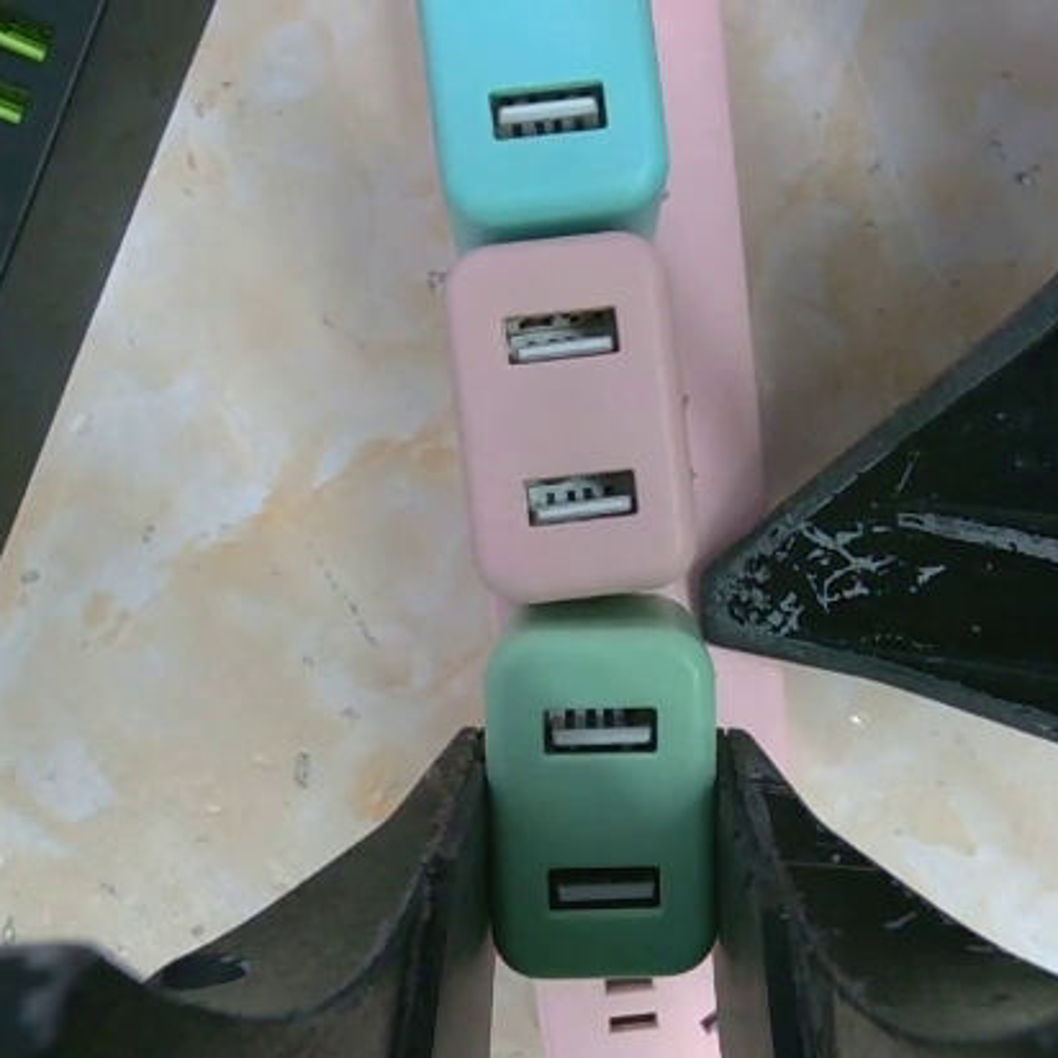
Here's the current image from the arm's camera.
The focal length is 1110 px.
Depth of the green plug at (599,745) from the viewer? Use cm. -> Approximately 12.0 cm.
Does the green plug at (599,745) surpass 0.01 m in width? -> Yes.
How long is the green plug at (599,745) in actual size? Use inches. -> Approximately 1.6 in.
